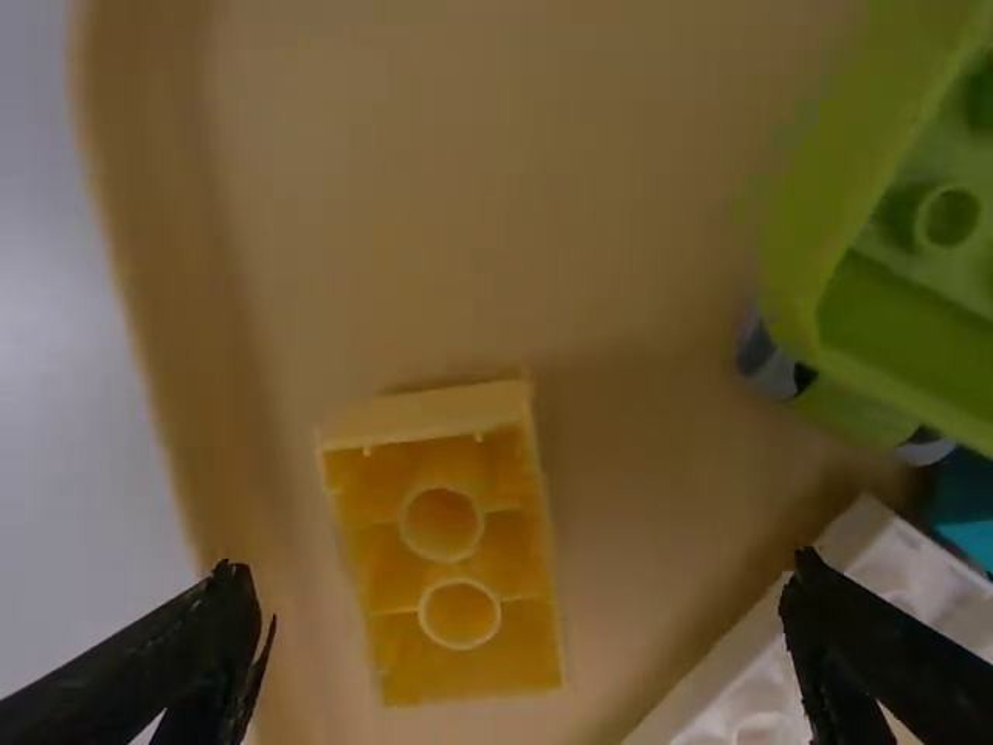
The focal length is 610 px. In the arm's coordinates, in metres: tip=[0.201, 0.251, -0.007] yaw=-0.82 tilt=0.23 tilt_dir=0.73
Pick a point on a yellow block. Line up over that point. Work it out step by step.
Yellow block: pixel (442, 536)
Spot straight below the gripper: (512, 576)
Error right in the picture ≈ -0.012 m
Error up in the picture ≈ 0.007 m
Picture right, in the arm's axes = (cos(yaw), sin(yaw)) = (cos(-0.82), sin(-0.82)) = (0.682, -0.731)
Picture up, in the arm's axes = (-sin(yaw), cos(yaw)) = (0.731, 0.682)
Move = error right × picture right + error up × picture up = -0.012 × (0.682, -0.731) + 0.007 × (0.731, 0.682) = (-0.003, 0.014) m
New position = tip + move = (0.201, 0.251) + (-0.003, 0.014) = (0.198, 0.265) m
Length of the move = √((-0.003)² + 0.014²) = 0.014 m
Lined up before the move (within 0.02 m)? 0.014 < 0.02, so yes
